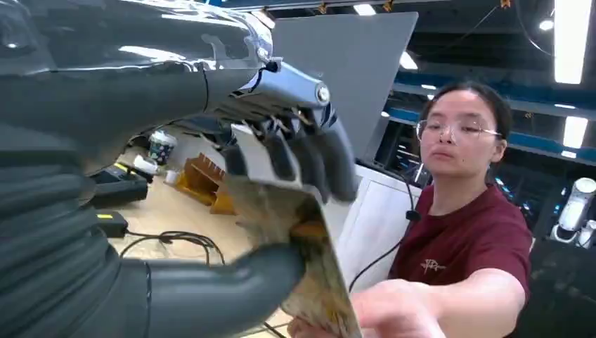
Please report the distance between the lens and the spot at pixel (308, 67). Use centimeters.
59.3cm
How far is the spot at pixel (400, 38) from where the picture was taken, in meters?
0.483m
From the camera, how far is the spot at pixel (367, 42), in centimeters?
51.7cm
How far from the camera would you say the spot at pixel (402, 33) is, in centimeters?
48.3cm
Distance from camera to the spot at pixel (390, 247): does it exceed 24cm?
Yes
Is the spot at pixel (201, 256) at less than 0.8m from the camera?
Yes
